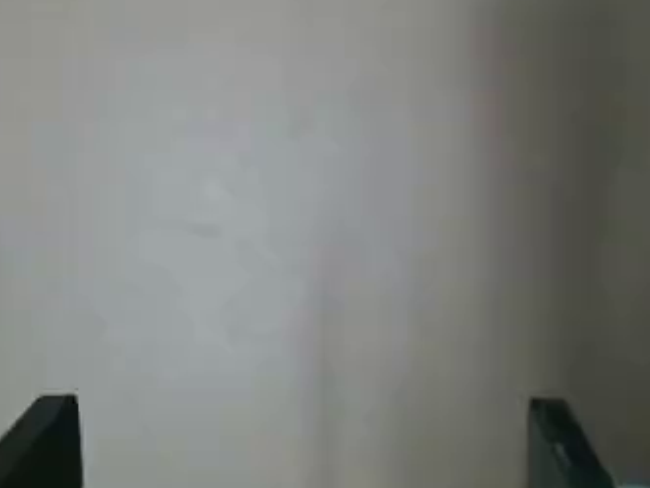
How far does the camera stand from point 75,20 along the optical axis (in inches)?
20.27

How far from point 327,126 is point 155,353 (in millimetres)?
215

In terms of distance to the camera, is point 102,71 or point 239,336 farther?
point 239,336

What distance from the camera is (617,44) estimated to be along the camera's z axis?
0.49 m

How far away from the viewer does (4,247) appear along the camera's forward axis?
56.8 cm

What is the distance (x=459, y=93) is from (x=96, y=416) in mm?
365

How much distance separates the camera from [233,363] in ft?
1.90

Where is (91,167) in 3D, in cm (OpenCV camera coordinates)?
(-16.7, -5.5, 54.4)

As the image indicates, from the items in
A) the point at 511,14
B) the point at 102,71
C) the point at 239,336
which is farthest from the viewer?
the point at 239,336

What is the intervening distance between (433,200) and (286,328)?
14.3 cm

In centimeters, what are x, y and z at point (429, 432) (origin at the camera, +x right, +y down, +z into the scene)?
(7.8, 13.8, 58.0)

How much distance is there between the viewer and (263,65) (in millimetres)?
513

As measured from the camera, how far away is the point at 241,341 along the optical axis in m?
0.57

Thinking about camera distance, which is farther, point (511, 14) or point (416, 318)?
point (416, 318)

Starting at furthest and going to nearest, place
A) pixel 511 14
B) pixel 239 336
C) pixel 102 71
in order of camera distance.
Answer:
pixel 239 336 > pixel 102 71 > pixel 511 14

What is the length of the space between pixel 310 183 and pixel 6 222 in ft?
0.74

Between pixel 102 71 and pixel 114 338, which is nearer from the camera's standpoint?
pixel 102 71

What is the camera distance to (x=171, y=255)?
0.56m

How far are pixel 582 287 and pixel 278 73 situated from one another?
0.855 ft

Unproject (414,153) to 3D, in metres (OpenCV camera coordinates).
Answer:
(0.062, -0.063, 0.521)

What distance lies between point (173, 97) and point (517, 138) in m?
0.24

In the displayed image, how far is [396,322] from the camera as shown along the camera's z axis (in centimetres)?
55.7

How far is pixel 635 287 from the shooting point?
53.4 centimetres
